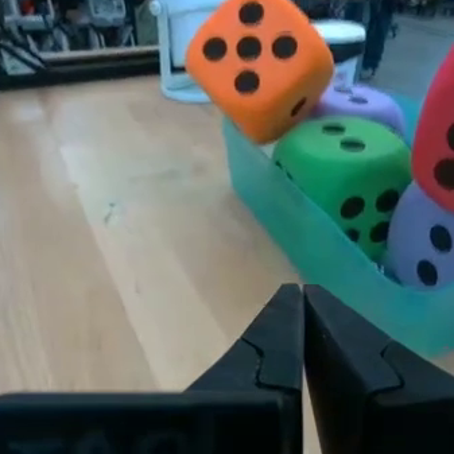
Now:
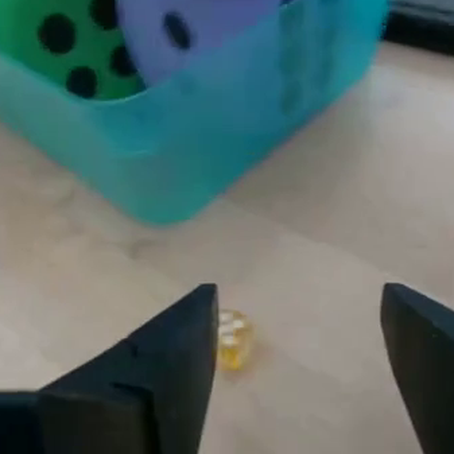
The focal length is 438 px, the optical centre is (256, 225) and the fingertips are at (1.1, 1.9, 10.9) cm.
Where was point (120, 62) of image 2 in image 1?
[377, 232]
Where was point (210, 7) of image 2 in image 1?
out of view
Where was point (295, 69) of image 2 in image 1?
out of view
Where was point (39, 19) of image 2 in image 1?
[348, 196]
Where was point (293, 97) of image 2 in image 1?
out of view
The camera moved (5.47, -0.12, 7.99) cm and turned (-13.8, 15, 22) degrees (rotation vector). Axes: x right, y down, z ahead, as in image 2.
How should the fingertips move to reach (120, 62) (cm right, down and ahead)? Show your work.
Match in image 1: (377, 232)
Lens distortion: small
Corrected for the turn = (377, 232) rotated by (13.8, -15, -22) degrees = (237, 104)
Disparity in x = 237 − 120 = 117 px
Pixels from centre = 237 − 256 = -19 px
Depth = (focal length × move right − pixels from centre × move ahead) / disparity = (438 × 5.47 − (-19) × 7.99) / 117 = (2395.86 − (-151.81)) / 117 = 2547.67 / 117 = 21.8 cm
Right of the camera = (x − centre x) × depth / focal length = (120 − 256) × 21.8 / 438 = -6.8 cm
Down from the camera = (y − centre y) × depth / focal length = (62 − 225) × 21.8 / 438 = -8.1 cm
Offset = (right, down, depth) − fingertips = (-6.8, -8.1, 21.8) − (1.1, 1.9, 10.9) = (-7.9, -10.0, 10.9) cm
Between the fingers? no
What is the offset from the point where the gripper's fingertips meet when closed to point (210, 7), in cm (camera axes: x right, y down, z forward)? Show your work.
Match in image 1: out of view, so can't triangulate
Estimated depth ≈ 15.7 cm
Right of the camera = (x − centre x) × depth / focal length = (210 − 256) × 15.7 / 438 = -1.6 cm
Down from the camera = (y − centre y) × depth / focal length = (7 − 225) × 15.7 / 438 = -7.8 cm
Offset = (right, down, depth) − fingertips = (-1.6, -7.8, 15.7) − (1.1, 1.9, 10.9) = (-2.7, -9.7, 4.8) cm
Between the fingers? no
